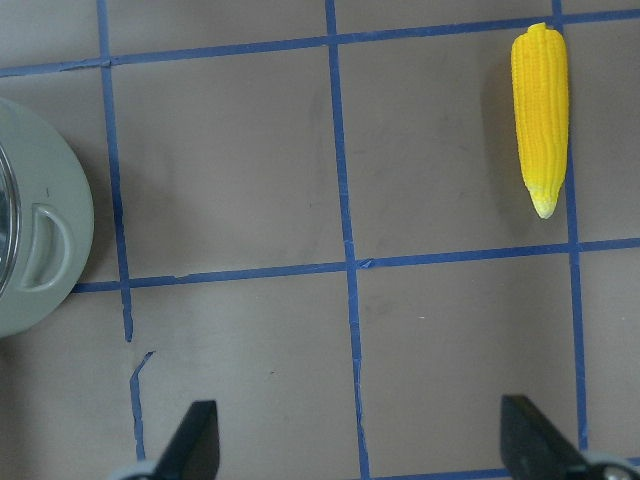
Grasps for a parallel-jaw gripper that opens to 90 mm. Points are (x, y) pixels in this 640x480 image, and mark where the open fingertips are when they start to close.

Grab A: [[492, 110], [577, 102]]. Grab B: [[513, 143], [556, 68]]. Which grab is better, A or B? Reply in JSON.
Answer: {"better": "A", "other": "too_narrow"}

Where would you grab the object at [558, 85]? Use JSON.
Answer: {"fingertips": [[495, 128], [576, 105]]}

